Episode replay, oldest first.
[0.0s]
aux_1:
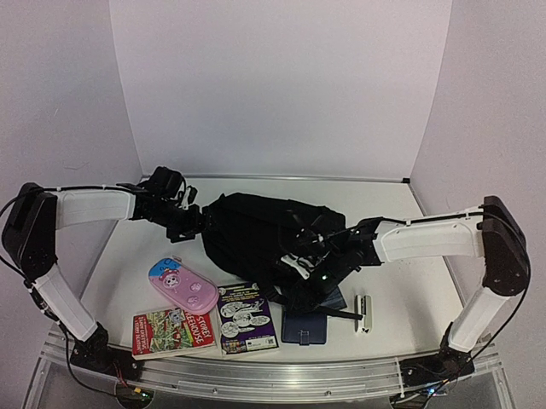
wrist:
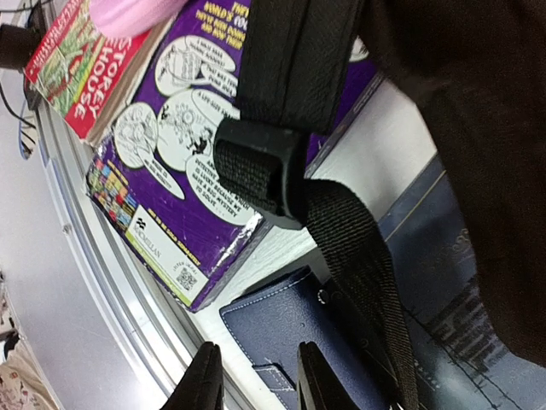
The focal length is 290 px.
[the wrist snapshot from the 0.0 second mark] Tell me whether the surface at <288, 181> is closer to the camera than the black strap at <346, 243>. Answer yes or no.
yes
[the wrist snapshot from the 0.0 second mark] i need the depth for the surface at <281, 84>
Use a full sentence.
From where the picture was taken, the surface at <281, 84> is about 7.1 cm away.
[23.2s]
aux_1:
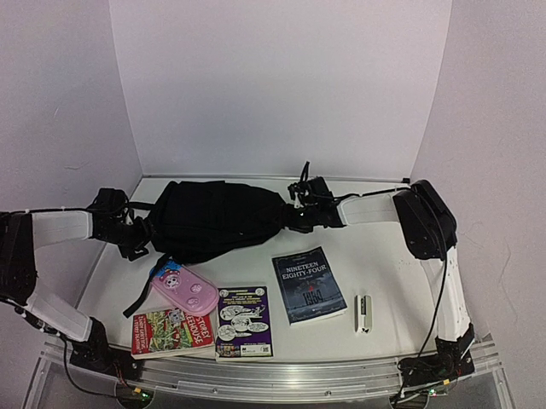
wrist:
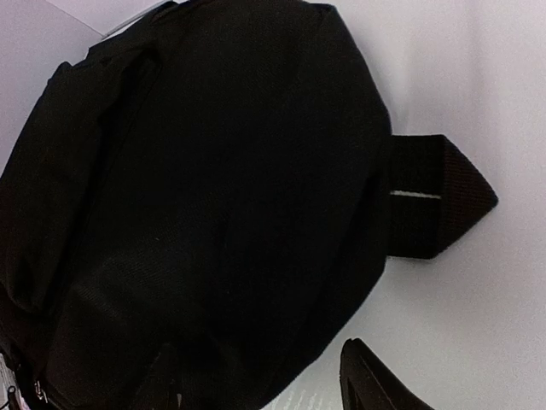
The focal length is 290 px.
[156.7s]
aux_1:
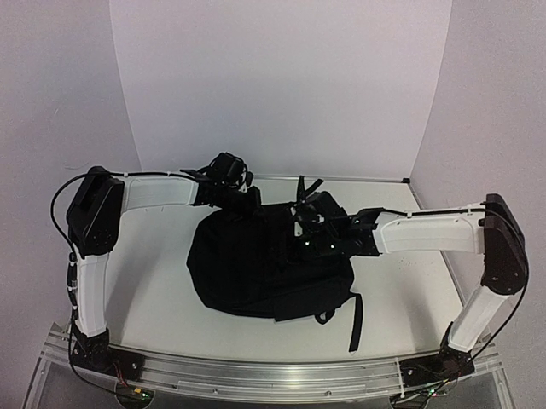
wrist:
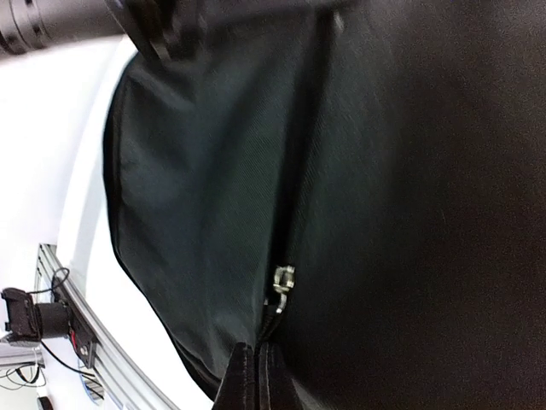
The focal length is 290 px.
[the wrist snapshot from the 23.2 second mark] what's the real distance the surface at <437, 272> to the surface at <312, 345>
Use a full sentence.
Measured point to point, the surface at <437, 272> and the surface at <312, 345> are 5.9 cm apart.
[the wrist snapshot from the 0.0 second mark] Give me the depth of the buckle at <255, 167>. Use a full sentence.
The camera depth at the buckle at <255, 167> is 7.7 cm.
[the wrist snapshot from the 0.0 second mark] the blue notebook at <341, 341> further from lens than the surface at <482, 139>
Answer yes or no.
yes
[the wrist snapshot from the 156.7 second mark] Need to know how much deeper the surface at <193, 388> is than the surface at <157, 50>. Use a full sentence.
With the surface at <157, 50> set to zero depth, the surface at <193, 388> sits at 16.2 cm.
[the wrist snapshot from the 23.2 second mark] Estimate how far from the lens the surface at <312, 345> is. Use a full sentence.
As far as I can tell, the surface at <312, 345> is 11.1 cm from the camera.
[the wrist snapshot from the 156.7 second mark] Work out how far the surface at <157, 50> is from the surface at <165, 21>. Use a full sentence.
The estimated distance from the surface at <165, 21> to the surface at <157, 50> is 1.9 cm.
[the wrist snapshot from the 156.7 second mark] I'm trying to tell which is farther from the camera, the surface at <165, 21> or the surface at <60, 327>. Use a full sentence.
Between the surface at <165, 21> and the surface at <60, 327>, the object deeper in the scene is the surface at <60, 327>.
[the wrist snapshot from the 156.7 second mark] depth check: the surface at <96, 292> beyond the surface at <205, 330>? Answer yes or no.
yes
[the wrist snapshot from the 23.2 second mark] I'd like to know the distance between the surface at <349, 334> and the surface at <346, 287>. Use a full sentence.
The actual distance between the surface at <349, 334> and the surface at <346, 287> is close to 2.3 cm.
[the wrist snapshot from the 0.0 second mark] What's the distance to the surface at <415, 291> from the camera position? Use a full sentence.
From the lens, the surface at <415, 291> is about 11.9 cm away.
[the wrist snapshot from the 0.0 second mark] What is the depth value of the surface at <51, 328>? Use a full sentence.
From the lens, the surface at <51, 328> is about 32.3 cm away.
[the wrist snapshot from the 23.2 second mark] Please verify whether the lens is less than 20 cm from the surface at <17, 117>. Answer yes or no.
no
